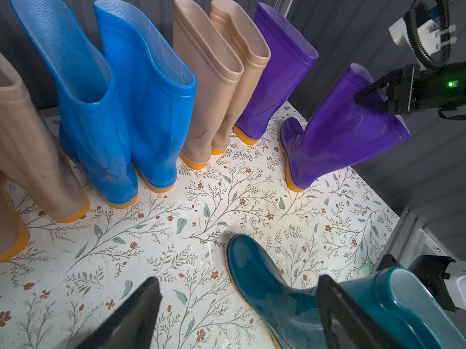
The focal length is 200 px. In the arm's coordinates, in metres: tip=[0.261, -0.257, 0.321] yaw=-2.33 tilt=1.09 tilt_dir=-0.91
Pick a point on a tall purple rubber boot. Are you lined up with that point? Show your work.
Tall purple rubber boot: pixel (346, 133)
Where the gripper would land, going straight down: (185, 308)
Offset right in the picture ≈ 0.268 m
Offset up in the picture ≈ 0.279 m
Picture right, in the arm's axes = (cos(yaw), sin(yaw)) = (cos(-2.33), sin(-2.33)) = (-0.688, -0.725)
Picture up, in the arm's axes = (-sin(yaw), cos(yaw)) = (0.725, -0.688)
Move = offset right * picture right + offset up * picture up = 0.268 * (-0.688, -0.725) + 0.279 * (0.725, -0.688) = (0.018, -0.386) m
Target = tip + move = (0.261, -0.257) + (0.018, -0.386) = (0.279, -0.643) m
Distance to move = sqrt(0.018^2 + (-0.386)^2) = 0.386 m
Lined up (within 0.02 m)? 0.386 >= 0.02, so no
